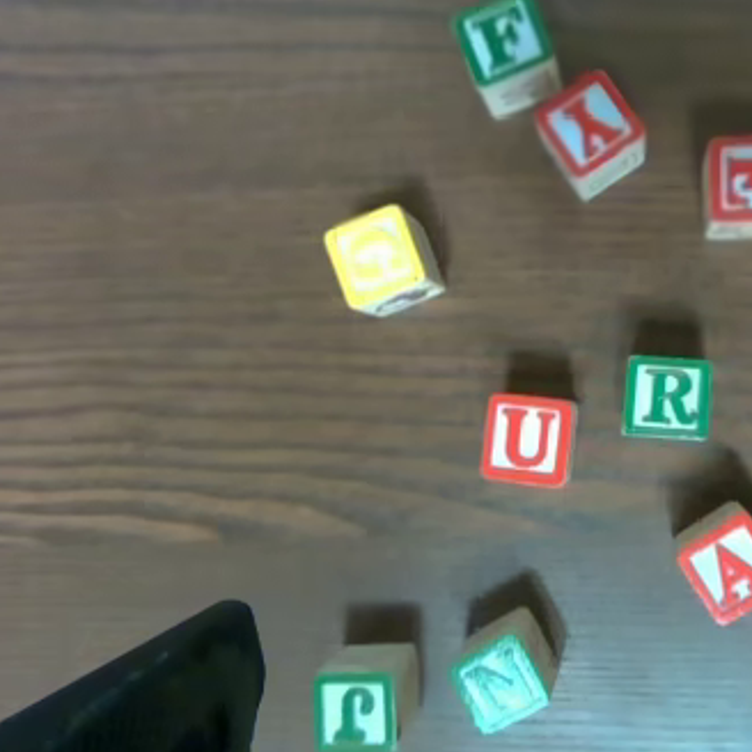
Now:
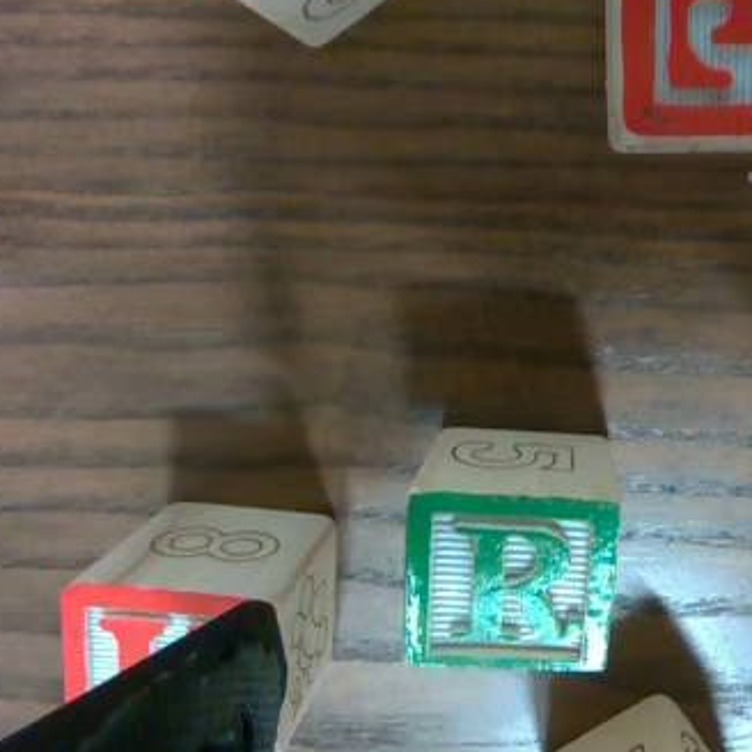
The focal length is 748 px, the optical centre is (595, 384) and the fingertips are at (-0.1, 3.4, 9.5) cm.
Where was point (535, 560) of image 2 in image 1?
[678, 388]
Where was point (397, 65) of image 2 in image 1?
[618, 206]
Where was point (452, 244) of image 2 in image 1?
[639, 279]
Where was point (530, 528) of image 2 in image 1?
[676, 372]
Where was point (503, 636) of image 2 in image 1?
[665, 423]
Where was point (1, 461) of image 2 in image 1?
[436, 375]
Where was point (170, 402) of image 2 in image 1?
[510, 347]
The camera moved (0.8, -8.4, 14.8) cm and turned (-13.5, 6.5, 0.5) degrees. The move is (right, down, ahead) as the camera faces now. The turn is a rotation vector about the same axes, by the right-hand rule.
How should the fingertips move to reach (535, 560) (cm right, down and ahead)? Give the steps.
Match in image 1: (678, 388)
Lens distortion: small
Corrected for the turn = (678, 388) rotated by (13.5, -6.5, -0.5) degrees = (593, 209)
Parallax in y = 209 − 560 = -351 px
Pixels from centre = 209 − 384 = -175 px
Depth = (focal length × move down − pixels from centre × move ahead) ÷ parallax = (748 × (-8.4) − (-175) × 14.8) ÷ (-351) = (-6283.2 − (-2590)) ÷ (-351) = -3693.2 ÷ (-351) = 10.5 cm
Right of the camera = (x − centre x) × depth ÷ focal length = (535 − 595) × 10.5 ÷ 748 = -0.8 cm
Down from the camera = (y − centre y) × depth ÷ focal length = (560 − 384) × 10.5 ÷ 748 = 2.5 cm
Offset = (right, down, depth) − fingertips = (-0.8, 2.5, 10.5) − (-0.1, 3.4, 9.5) = (-0.7, -0.9, 1.0) cm
Between the fingers? maybe
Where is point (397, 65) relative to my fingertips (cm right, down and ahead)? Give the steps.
Match in image 1: (618, 206)
Lens distortion: small
Corrected for the turn = (618, 206) rotated by (13.5, -6.5, -0.5) degrees = (528, 4)
Parallax in x = 528 − 397 = 131 px
Pixels from centre = 528 − 595 = -67 px
Depth = (focal length × move right − pixels from centre × move ahead) ÷ parallax = (748 × 0.8 − (-67) × 14.8) ÷ 131 = (598.4 − (-991.6)) ÷ 131 = 1590 ÷ 131 = 12.1 cm
Right of the camera = (x − centre x) × depth ÷ focal length = (397 − 595) × 12.1 ÷ 748 = -3.2 cm
Down from the camera = (y − centre y) × depth ÷ focal length = (65 − 384) × 12.1 ÷ 748 = -5.2 cm
Offset = (right, down, depth) − fingertips = (-3.2, -5.2, 12.1) − (-0.1, 3.4, 9.5) = (-3.1, -8.6, 2.6) cm
Between the fingers? no
